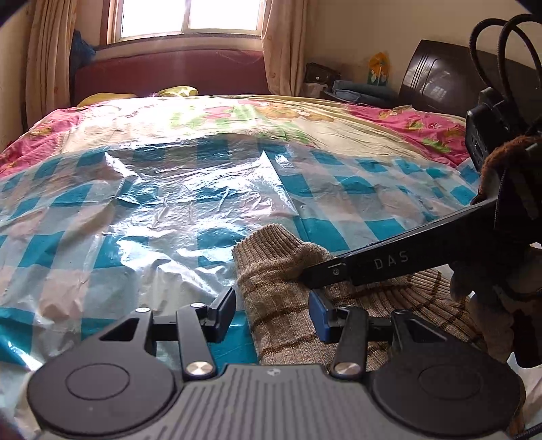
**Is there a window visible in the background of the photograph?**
Yes, there is.

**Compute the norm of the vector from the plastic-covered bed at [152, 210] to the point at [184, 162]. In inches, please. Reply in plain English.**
Around 4.9 in, point to point.

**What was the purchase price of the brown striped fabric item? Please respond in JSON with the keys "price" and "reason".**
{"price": null, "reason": "The price cannot be determined from the photograph."}

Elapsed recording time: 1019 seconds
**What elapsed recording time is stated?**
1019 seconds

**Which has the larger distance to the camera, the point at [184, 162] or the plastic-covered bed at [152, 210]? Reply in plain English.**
That would be the point at [184, 162].

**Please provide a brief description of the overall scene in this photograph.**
The photograph shows an indoor room with a bed-like surface covered in a glossy blue and white sheet, with a colourful floral cloth towards the back. A brown striped fabric item lies in front, close to a black gripper device. A bright window with light curtains is visible in the background.

